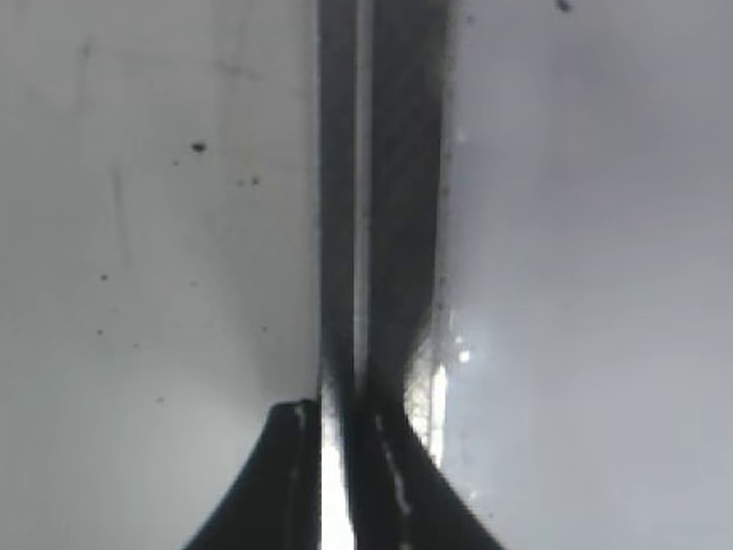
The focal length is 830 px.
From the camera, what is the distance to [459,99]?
0.110 m

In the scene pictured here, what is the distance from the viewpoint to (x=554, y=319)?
12.3 cm

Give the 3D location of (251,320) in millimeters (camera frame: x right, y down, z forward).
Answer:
(-17, 7, 122)

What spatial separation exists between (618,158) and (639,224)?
0.010 metres

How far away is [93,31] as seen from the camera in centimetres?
10.5

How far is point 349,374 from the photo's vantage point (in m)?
0.126

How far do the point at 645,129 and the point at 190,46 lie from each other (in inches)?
2.40

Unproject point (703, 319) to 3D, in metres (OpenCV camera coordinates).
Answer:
(0.048, 0.006, 0.125)

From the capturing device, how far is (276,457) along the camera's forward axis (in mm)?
101

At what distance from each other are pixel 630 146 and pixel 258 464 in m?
0.064

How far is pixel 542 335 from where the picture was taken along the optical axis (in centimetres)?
12.4

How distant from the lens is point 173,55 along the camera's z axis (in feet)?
0.349

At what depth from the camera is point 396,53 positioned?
0.351 ft

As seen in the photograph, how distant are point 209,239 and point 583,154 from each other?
52 mm

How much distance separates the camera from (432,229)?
11.7 centimetres

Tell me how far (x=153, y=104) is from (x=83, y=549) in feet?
0.257

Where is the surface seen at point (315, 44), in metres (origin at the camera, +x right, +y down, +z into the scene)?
(-0.007, -0.030, 0.106)

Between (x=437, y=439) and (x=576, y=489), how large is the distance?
2.4 cm
